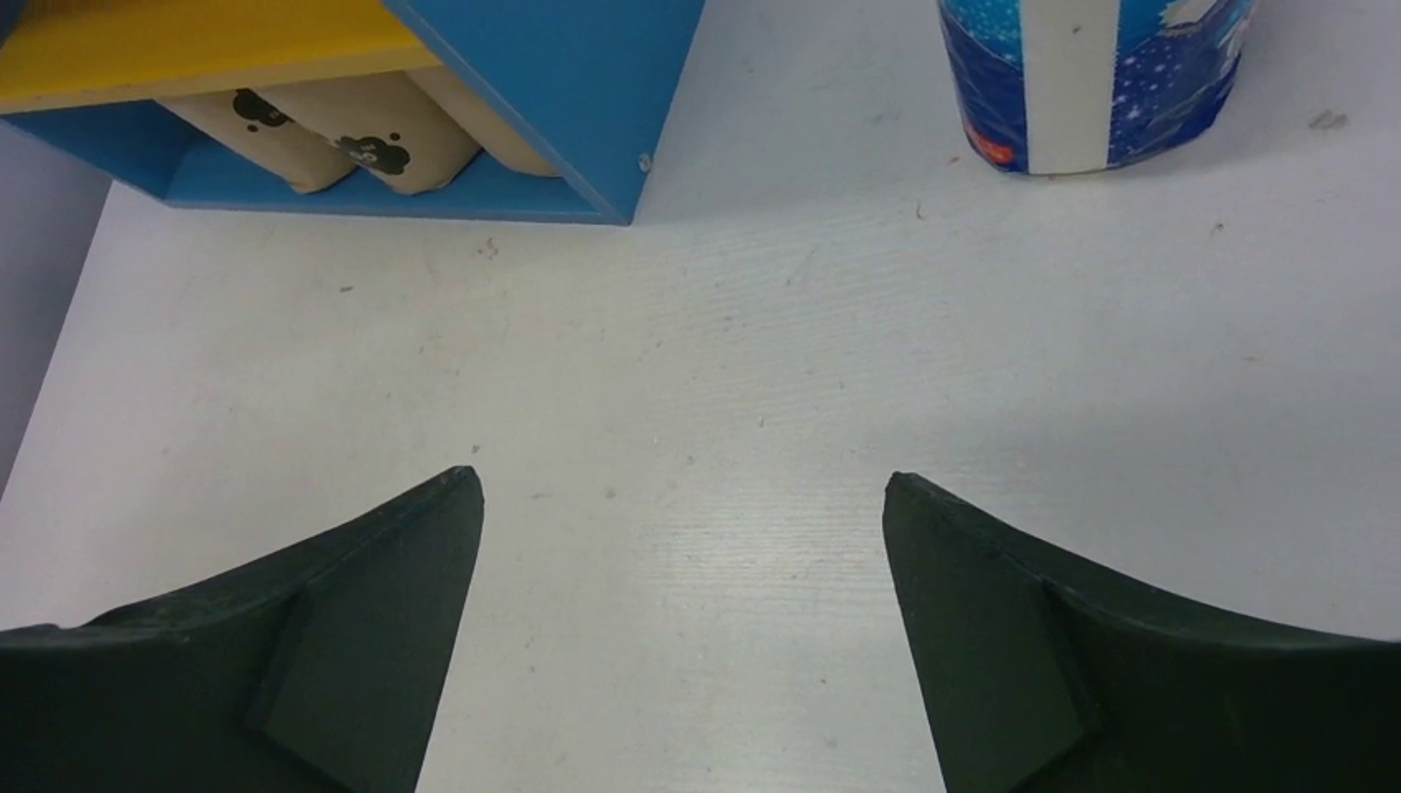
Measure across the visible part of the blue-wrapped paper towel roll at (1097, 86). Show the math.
True size ≈ 9.8 cm
Edges: (957, 86), (1231, 86)
Size in pixels = 1231 − 957 = 274 px
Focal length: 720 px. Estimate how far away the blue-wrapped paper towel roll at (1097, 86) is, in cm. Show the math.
Depth = focal length × true size / size in pixels = 720 × 9.8 / 274 = 25.8 cm
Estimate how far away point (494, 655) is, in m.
0.346
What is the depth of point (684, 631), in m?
0.309
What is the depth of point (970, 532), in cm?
10.4
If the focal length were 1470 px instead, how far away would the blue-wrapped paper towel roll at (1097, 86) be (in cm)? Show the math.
Depth = focal length × true size / size in pixels = 1470 × 9.8 / 274 = 52.6 cm
